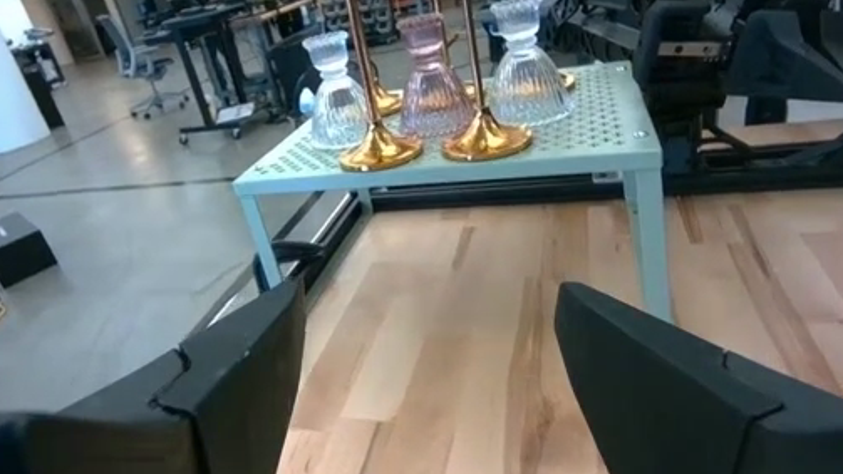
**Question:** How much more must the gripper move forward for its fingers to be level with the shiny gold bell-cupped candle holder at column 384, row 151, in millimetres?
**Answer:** About 311 millimetres.

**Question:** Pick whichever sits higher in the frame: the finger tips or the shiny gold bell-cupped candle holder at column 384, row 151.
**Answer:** The shiny gold bell-cupped candle holder at column 384, row 151.

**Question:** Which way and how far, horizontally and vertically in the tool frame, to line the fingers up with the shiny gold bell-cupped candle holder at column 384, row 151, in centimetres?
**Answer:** Left: 1.0 centimetres; down: 4.6 centimetres.

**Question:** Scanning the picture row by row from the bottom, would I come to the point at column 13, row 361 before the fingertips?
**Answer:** Yes.

